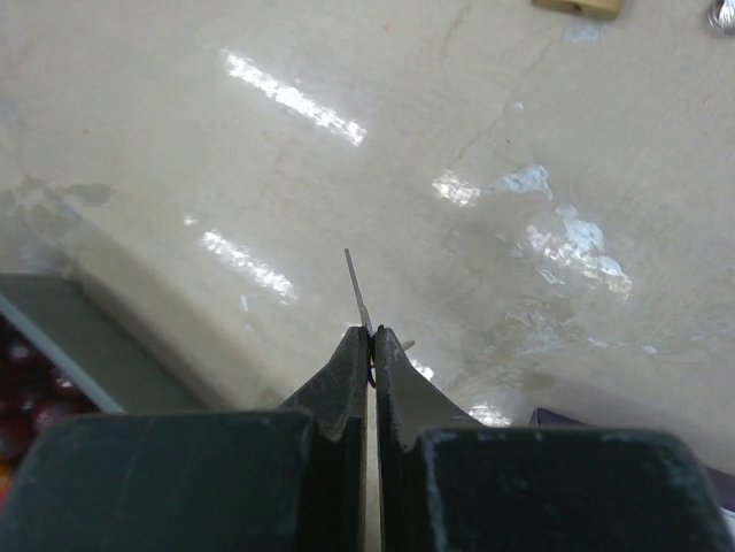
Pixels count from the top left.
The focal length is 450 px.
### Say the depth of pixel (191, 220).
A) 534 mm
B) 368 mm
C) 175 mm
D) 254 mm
D) 254 mm

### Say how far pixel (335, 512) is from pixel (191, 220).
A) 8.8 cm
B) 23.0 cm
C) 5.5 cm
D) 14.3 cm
B) 23.0 cm

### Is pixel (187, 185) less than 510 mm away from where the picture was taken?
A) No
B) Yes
B) Yes

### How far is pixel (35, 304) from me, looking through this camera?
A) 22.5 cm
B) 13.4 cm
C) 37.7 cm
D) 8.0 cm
A) 22.5 cm

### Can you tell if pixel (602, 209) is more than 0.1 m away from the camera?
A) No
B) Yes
B) Yes

